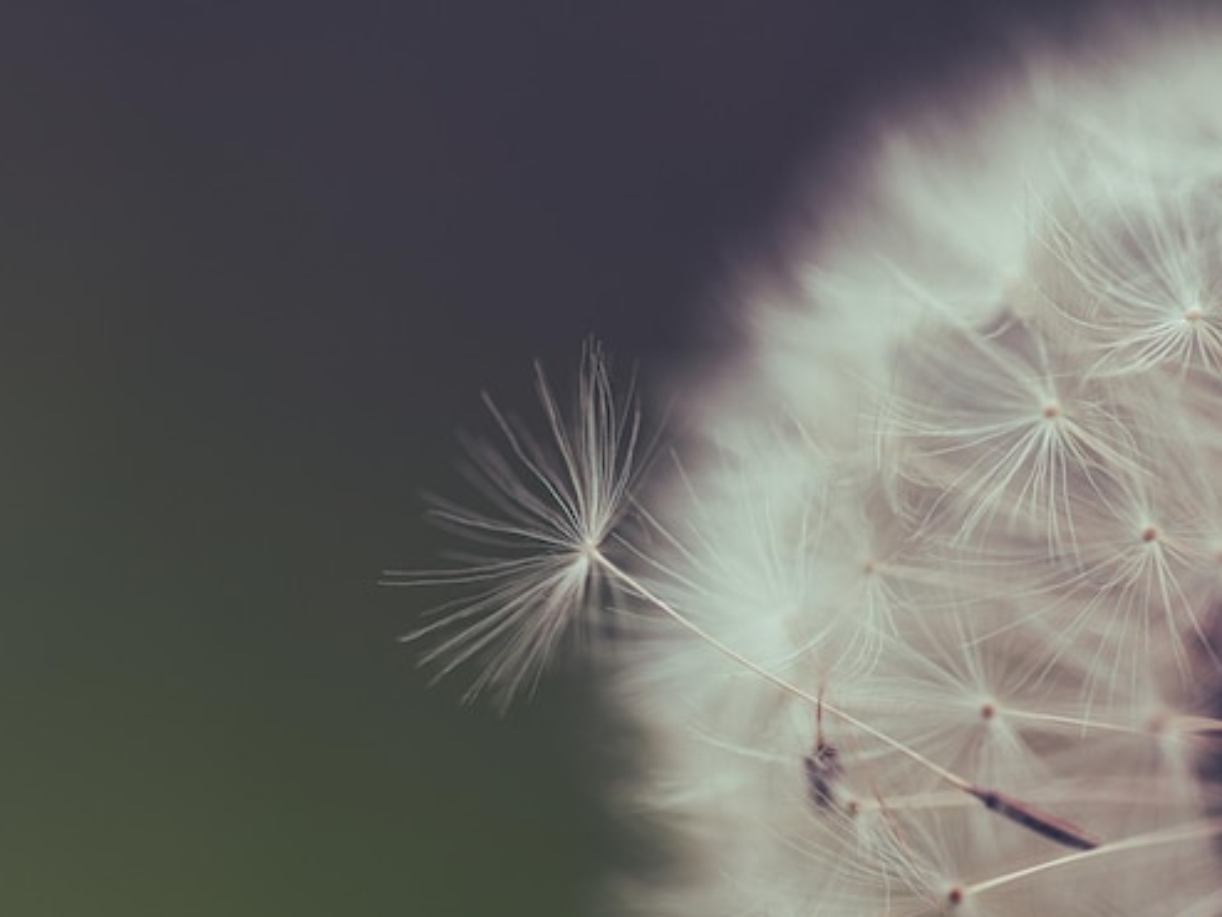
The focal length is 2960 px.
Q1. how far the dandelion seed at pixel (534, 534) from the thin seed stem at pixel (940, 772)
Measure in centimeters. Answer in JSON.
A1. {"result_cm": 1.1}

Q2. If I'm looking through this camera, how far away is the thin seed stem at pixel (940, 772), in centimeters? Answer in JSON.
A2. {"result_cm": 5.9}

